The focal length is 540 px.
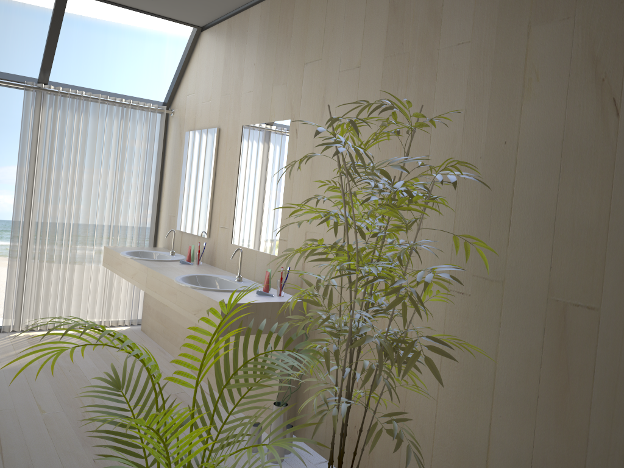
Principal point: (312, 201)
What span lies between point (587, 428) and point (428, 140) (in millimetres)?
1268

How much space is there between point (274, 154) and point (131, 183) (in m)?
1.99

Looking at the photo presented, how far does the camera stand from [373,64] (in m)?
2.77

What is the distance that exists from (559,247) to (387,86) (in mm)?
1184

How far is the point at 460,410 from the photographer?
85.3 inches

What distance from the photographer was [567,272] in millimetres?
1849

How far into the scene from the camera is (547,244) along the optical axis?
6.29ft

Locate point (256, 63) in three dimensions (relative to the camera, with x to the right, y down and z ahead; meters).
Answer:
(-0.40, -0.98, 3.83)

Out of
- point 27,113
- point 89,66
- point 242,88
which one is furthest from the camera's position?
point 89,66

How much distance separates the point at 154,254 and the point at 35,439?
6.47 feet

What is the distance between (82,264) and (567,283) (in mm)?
4101

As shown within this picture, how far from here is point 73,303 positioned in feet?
15.6

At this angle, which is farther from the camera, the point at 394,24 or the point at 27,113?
the point at 27,113

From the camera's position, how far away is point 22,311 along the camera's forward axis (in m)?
4.55

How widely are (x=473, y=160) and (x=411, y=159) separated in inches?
28.2

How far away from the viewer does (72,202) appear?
4653 mm

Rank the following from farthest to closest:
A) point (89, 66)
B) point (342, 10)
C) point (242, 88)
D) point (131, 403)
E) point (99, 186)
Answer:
point (89, 66), point (99, 186), point (242, 88), point (131, 403), point (342, 10)

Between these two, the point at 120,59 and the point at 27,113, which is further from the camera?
the point at 120,59

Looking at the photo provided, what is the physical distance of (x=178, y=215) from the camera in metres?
4.76

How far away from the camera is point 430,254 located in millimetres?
2359

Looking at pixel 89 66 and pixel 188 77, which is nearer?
pixel 188 77

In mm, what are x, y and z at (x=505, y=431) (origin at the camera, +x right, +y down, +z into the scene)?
(715, 848, 1993)

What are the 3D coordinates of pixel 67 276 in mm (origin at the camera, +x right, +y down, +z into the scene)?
(-2137, 660, 4724)
